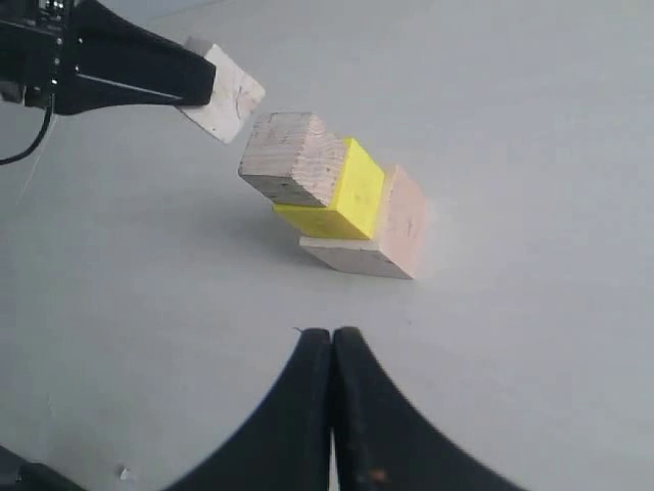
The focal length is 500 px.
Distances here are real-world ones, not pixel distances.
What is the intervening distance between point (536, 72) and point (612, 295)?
222mm

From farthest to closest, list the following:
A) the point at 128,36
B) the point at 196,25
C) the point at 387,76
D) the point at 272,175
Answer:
the point at 196,25 > the point at 387,76 > the point at 272,175 > the point at 128,36

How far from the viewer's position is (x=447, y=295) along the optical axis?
44.0 centimetres

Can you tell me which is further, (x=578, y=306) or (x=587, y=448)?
(x=578, y=306)

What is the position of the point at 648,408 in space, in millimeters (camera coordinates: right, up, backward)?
(217, -123, -342)

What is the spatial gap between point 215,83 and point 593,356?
12.77 inches

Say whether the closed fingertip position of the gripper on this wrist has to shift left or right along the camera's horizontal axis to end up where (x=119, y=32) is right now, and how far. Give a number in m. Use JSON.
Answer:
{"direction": "left", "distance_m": 0.111}

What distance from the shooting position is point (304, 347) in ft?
0.34

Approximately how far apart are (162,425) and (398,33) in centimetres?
50.7

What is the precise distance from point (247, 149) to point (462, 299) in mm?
221

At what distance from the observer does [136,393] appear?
1.884ft

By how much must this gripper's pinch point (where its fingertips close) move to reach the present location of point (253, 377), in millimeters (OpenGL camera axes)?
(-73, -119, -385)

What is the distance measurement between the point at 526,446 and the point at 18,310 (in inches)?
27.98

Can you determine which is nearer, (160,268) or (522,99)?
(522,99)

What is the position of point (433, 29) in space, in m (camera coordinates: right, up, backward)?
(0.120, 0.218, -0.563)

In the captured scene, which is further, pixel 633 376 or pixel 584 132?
pixel 584 132

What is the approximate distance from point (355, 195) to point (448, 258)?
4.98 inches

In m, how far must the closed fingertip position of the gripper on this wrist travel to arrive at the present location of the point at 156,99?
0.23

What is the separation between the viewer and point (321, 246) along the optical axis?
0.43 meters

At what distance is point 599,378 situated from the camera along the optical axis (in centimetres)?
36.2

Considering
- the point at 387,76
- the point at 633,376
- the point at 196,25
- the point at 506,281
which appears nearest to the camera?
the point at 633,376

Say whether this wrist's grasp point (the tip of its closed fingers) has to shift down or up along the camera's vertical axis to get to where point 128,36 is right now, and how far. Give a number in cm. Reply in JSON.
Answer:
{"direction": "up", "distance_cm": 13.5}

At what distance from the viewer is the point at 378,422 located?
0.08 metres

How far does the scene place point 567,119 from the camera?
44.7 cm

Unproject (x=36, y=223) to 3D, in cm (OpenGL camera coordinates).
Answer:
(-46.6, 0.3, -81.8)

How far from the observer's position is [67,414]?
0.62m

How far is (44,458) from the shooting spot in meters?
0.61
